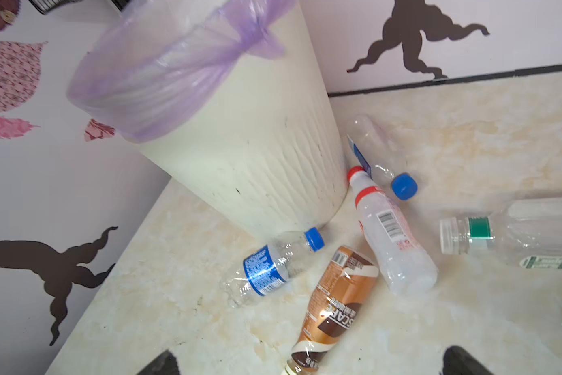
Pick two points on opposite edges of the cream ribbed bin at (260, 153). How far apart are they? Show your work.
Real size: about 21.0 cm
Opposite edges: (171, 175), (298, 2)
Size in the image = sqrt((298 - 171)^2 + (175 - 2)^2) = 215 px
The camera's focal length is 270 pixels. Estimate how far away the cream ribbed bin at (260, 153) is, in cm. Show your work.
Depth = focal length * real size / size in the image = 270 * 21.0 / 215 = 26.4 cm
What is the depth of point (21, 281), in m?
0.527
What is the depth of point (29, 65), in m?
0.511
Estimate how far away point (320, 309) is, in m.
0.310
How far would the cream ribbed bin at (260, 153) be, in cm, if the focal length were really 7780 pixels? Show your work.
Depth = focal length * real size / size in the image = 7780 * 21.0 / 215 = 759.9 cm
